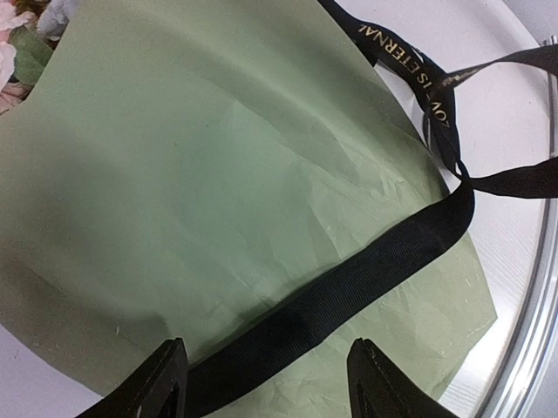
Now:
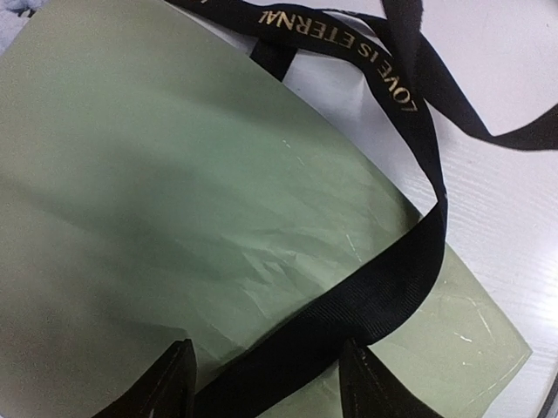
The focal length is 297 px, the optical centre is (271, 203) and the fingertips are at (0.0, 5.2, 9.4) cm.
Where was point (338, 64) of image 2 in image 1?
[400, 81]
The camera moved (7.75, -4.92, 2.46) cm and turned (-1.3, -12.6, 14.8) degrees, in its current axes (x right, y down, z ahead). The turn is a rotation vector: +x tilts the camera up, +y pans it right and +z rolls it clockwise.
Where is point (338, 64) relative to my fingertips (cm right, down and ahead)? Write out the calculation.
Same point in image 1: (400, 81)
Lens distortion: too large to triangulate
Depth: about 15.7 cm
Right of the camera: about 3.9 cm
Down from the camera: about -8.1 cm
From the fingertips = (right, down, depth) - fingertips = (3.9, -8.1, 15.7) - (0.0, 5.2, 9.4) = (3.9, -13.3, 6.3) cm
Would the fingertips close on that exact spot? no
